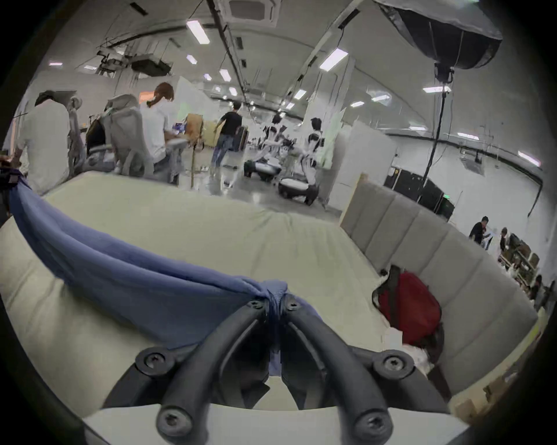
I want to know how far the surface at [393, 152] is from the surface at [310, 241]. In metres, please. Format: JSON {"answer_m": 2.960}
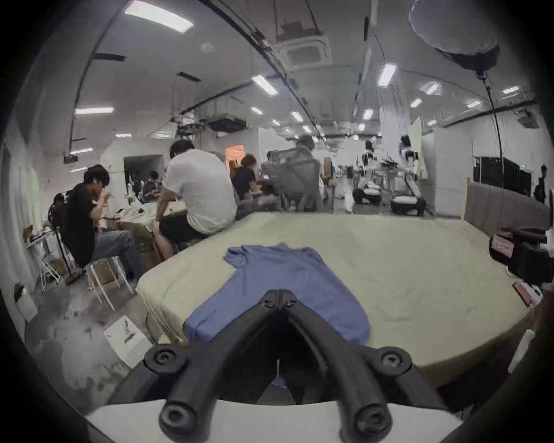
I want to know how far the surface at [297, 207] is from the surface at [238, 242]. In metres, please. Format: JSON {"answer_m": 0.686}
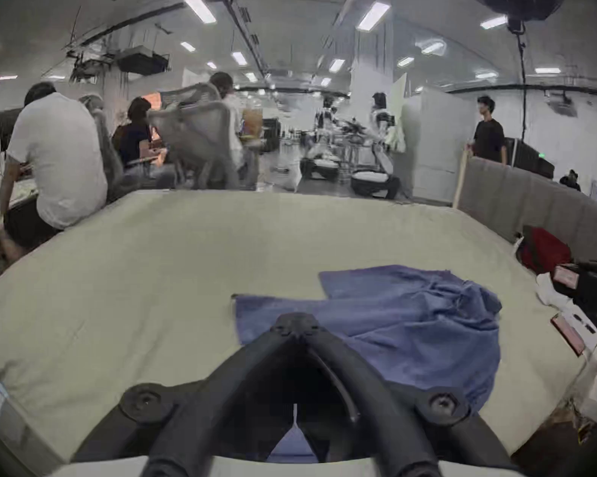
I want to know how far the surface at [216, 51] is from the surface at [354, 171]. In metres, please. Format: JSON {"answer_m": 6.651}
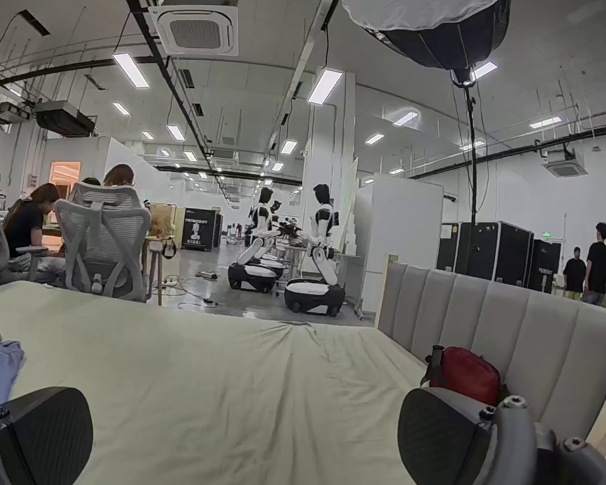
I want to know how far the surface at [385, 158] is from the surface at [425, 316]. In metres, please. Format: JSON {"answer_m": 8.535}
